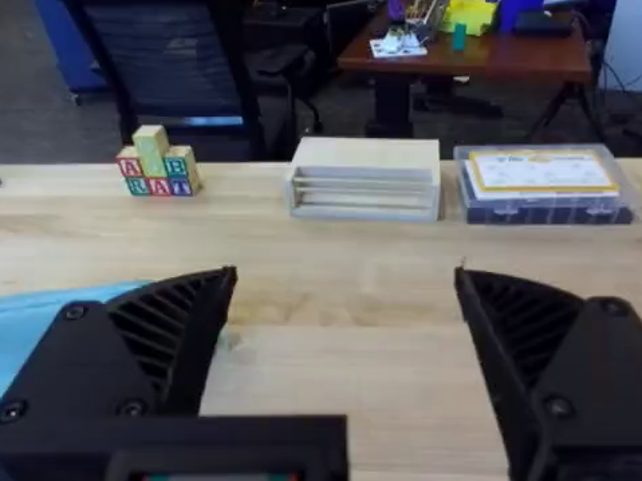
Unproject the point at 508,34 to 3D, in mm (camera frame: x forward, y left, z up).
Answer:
(1459, -571, 629)

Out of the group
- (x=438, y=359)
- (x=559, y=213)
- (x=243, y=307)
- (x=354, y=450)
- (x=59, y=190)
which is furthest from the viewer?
(x=59, y=190)

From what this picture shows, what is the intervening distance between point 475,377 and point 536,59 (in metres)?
1.160

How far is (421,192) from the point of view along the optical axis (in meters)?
0.603

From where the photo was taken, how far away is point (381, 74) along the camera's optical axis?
1.423 m

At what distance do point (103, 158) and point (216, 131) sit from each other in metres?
1.147

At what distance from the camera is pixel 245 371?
439 mm

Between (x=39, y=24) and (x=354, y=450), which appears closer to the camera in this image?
(x=354, y=450)

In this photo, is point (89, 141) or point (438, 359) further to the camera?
point (89, 141)

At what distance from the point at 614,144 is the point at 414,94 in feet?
3.721

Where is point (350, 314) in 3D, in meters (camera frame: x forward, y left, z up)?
(0.482, -0.029, -0.072)

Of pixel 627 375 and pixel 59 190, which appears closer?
pixel 627 375

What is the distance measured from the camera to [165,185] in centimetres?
66.3

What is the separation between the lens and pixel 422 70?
133.8cm

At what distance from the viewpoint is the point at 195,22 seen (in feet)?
4.265

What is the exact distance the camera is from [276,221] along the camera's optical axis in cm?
61.0

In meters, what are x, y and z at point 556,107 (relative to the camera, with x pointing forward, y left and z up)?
(2.259, -1.113, 0.627)

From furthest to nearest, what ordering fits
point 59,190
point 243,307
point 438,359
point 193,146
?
1. point 193,146
2. point 59,190
3. point 243,307
4. point 438,359

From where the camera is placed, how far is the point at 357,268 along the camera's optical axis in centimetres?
53.2

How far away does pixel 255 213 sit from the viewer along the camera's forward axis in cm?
62.9

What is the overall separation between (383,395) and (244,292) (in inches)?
7.36

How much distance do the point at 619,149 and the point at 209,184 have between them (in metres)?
2.139

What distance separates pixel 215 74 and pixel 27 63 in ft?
10.148
